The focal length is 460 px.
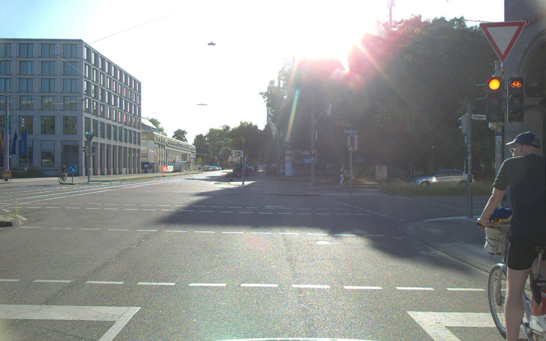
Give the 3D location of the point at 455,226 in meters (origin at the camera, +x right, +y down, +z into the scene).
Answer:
(4.78, 1.51, 12.33)

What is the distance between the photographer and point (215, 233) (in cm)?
1116

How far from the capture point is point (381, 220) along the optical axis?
14.4 m

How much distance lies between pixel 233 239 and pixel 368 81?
116ft

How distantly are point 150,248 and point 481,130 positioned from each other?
40.1 m

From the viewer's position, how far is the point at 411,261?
815 centimetres

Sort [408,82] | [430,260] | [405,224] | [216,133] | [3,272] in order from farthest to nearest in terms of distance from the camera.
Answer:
1. [216,133]
2. [408,82]
3. [405,224]
4. [430,260]
5. [3,272]

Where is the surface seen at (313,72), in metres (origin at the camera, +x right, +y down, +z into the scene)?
(3.95, -9.92, 49.84)

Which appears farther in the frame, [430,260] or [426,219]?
[426,219]

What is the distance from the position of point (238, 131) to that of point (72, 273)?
233 feet

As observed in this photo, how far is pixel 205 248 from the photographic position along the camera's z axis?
9067mm

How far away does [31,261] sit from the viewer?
740 centimetres

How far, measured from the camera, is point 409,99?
43185 millimetres

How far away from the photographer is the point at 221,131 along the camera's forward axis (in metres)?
78.8

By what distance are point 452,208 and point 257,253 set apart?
12.3 meters

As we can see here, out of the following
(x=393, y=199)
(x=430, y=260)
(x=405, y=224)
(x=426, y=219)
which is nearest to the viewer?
(x=430, y=260)

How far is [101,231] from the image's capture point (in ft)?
35.5

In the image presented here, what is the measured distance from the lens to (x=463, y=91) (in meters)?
43.6

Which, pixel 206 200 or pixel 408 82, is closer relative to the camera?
pixel 206 200

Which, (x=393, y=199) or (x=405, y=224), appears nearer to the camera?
(x=405, y=224)

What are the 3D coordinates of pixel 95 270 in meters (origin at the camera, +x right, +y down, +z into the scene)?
(-2.76, 1.49, 6.99)

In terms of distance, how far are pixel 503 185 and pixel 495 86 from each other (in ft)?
17.2

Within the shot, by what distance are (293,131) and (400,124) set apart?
12254 mm
